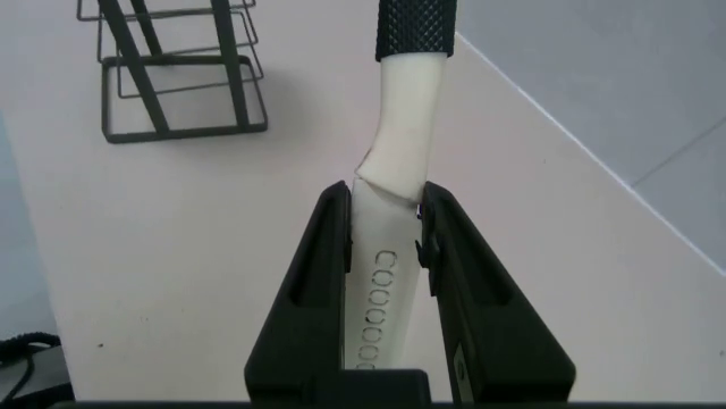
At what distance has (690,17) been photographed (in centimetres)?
38.9

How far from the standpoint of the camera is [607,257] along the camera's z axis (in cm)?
35.7

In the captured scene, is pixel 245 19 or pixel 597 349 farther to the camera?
pixel 245 19

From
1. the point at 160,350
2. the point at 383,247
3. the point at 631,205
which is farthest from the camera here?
the point at 631,205

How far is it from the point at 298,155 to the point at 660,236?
15.10 inches

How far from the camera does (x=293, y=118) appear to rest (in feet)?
1.22

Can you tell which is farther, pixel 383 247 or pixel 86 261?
pixel 86 261

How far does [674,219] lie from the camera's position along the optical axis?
455 mm

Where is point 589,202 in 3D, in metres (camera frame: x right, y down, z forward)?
(0.241, -0.001, 0.390)

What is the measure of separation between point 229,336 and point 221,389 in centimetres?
3.2

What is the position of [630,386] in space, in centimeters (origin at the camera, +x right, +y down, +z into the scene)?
(21.5, 14.6, 29.5)

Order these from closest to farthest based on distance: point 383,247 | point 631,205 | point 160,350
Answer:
1. point 383,247
2. point 160,350
3. point 631,205

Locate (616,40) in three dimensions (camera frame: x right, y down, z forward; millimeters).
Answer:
(313, -201, 452)

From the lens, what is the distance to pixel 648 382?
30.1 centimetres

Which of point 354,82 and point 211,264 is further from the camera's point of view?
point 354,82

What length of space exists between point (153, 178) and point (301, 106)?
0.16 metres

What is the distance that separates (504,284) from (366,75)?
0.39 meters

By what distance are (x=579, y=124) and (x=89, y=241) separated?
0.57 meters

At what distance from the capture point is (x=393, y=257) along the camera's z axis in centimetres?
12.1

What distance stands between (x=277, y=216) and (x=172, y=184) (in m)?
0.09

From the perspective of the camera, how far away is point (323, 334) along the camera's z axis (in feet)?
0.23

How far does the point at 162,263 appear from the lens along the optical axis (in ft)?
0.89

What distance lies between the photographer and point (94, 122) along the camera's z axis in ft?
1.06
